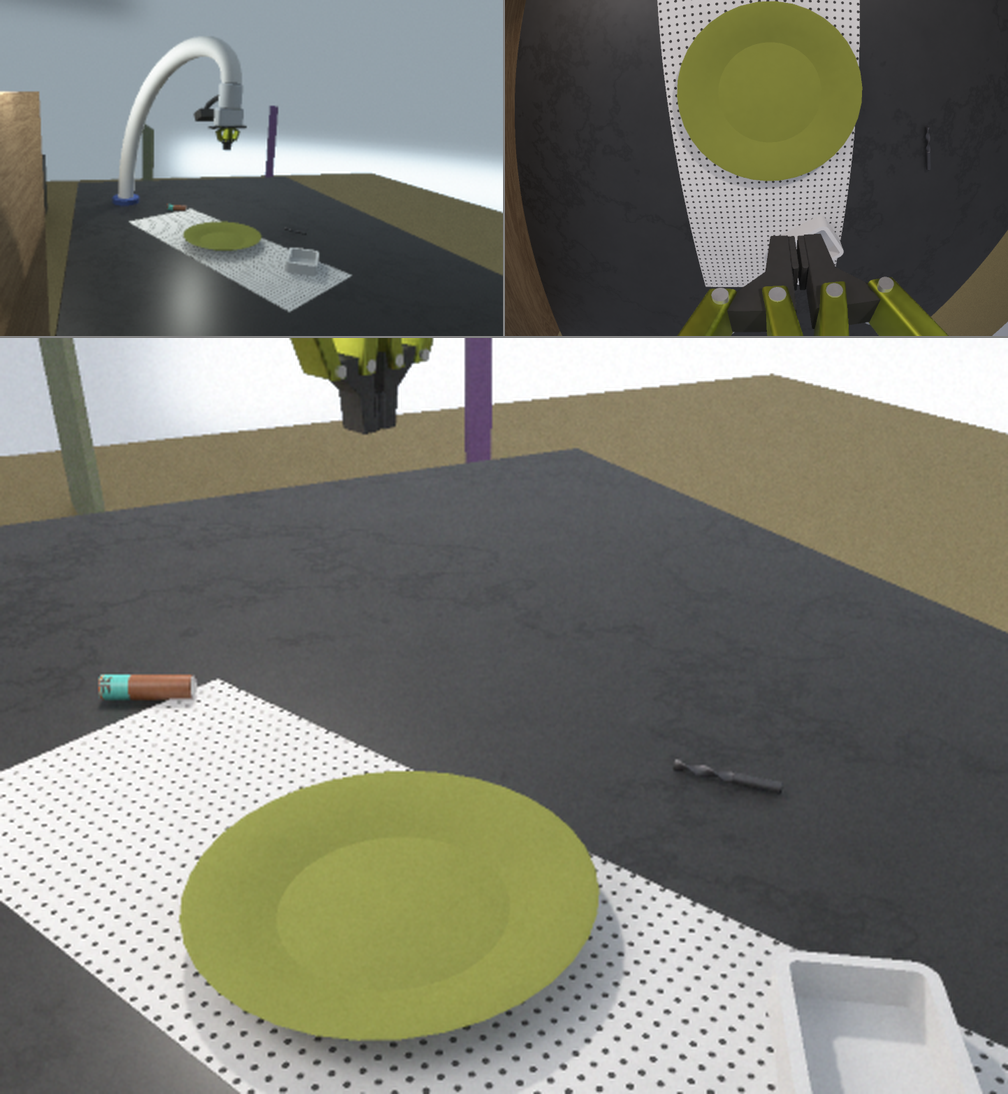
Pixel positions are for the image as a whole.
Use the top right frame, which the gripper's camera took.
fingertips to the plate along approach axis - 0.25 m.
